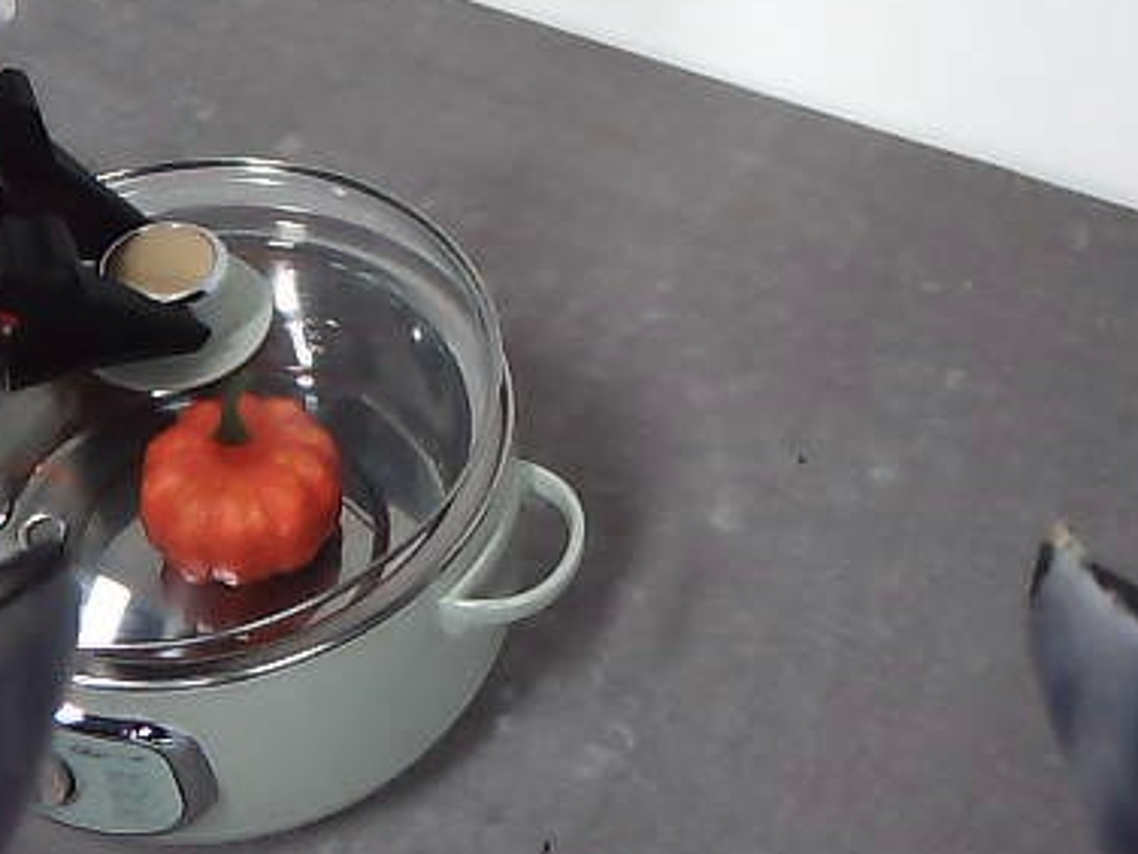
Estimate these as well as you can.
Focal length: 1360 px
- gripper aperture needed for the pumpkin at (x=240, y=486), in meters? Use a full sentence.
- A grasp on the pumpkin at (x=240, y=486) requires a jaw opening of about 0.080 m.
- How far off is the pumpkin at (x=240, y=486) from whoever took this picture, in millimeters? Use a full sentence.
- The pumpkin at (x=240, y=486) appears at a camera distance of 538 mm.
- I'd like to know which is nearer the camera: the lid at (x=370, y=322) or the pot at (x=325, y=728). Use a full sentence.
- Out of the lid at (x=370, y=322) and the pot at (x=325, y=728), closest to the camera is the pot.
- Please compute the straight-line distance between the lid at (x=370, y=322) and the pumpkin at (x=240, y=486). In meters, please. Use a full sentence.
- Taking depth into account, the lid at (x=370, y=322) and the pumpkin at (x=240, y=486) are 0.095 m apart.
